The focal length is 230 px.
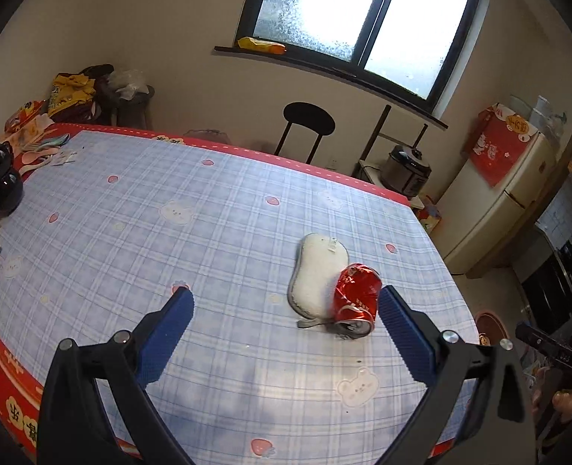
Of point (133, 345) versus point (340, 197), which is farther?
point (340, 197)

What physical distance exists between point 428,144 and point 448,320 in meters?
1.470

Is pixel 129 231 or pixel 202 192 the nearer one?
pixel 129 231

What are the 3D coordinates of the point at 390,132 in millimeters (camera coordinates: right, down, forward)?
(684, -649, 1292)

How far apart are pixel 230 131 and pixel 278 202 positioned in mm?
989

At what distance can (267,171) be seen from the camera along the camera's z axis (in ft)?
1.709

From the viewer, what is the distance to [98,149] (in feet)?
1.388

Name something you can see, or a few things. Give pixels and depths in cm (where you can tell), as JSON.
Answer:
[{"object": "crushed red can", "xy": [355, 299], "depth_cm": 29.1}, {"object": "blue checked tablecloth", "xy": [196, 225], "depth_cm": 36.7}, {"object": "black round chair", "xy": [308, 125], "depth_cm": 94.9}, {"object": "dark pot", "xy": [3, 183]}]

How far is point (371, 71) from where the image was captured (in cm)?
110.4

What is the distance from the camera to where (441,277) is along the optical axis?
1.348 feet

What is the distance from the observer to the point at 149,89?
839mm

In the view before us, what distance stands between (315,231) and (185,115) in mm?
1144

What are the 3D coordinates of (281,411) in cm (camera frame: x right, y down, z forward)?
(-0.6, 21.4, 21.5)

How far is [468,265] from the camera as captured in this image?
147.8cm

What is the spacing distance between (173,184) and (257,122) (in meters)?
0.961

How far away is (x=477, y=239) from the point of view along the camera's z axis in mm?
1233

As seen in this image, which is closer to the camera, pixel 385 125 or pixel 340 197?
pixel 340 197

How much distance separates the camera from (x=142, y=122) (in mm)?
996
